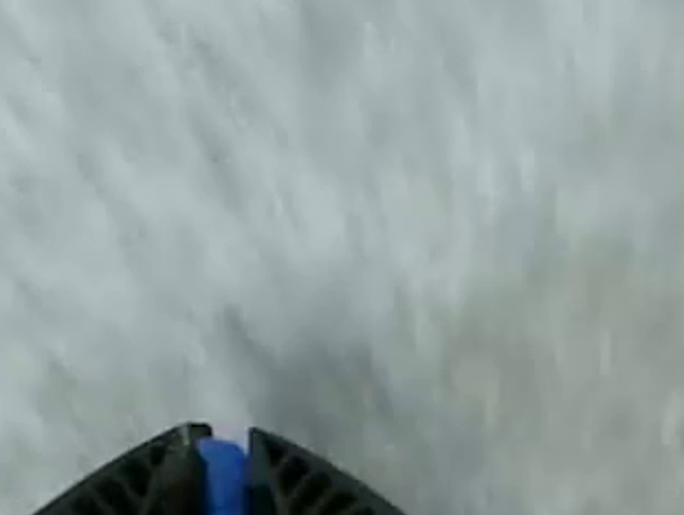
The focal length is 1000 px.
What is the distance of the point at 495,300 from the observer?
149 millimetres

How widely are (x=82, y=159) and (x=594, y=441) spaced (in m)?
0.090

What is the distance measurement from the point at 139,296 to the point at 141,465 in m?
0.029

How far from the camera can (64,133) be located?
12.9 cm

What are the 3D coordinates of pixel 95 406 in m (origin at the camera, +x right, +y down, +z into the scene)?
(-0.036, 0.021, 0.142)

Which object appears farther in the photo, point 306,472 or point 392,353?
point 392,353

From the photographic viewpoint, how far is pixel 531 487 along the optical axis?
161 mm

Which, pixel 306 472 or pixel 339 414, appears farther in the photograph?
pixel 339 414

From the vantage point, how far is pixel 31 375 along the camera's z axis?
138 millimetres

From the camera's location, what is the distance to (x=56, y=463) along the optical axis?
0.143 m

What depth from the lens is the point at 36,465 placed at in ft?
0.467

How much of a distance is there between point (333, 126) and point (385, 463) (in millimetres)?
53

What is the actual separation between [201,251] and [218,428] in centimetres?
2.7

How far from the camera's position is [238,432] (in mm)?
147

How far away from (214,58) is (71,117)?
2.0cm

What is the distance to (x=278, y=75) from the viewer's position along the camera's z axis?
0.132 meters

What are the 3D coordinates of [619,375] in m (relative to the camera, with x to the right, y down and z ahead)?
(0.042, 0.018, 0.157)

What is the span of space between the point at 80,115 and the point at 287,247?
0.033 meters

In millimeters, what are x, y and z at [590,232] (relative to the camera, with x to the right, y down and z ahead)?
(36, -4, 149)

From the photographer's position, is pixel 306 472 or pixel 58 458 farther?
pixel 58 458

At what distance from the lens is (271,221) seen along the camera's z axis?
13.9 cm
